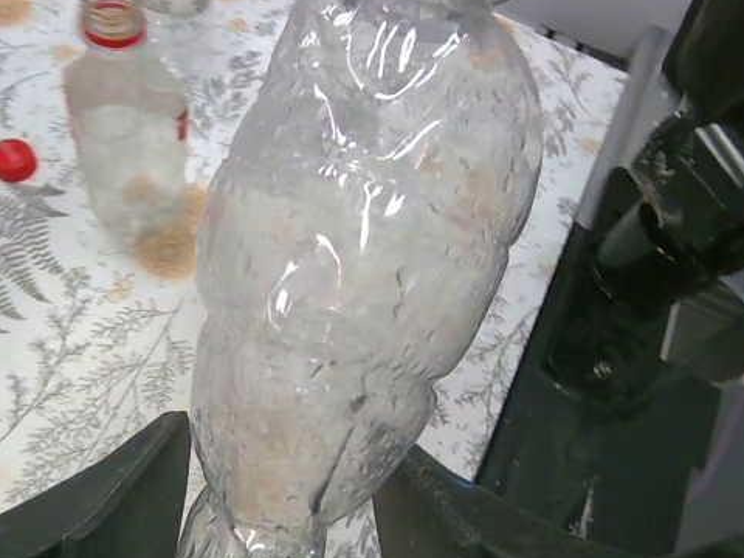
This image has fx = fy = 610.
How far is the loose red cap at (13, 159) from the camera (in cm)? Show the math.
Physical size ≈ 3.0 cm
Opposite edges: (13, 138), (13, 182)
Size in the image = 182 - 138 = 44 px
Depth = focal length × physical size / size in the image = 610 × 3.0 / 44 = 41.6 cm
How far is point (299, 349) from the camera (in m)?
0.081
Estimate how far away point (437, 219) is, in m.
0.080
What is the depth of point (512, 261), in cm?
42.6
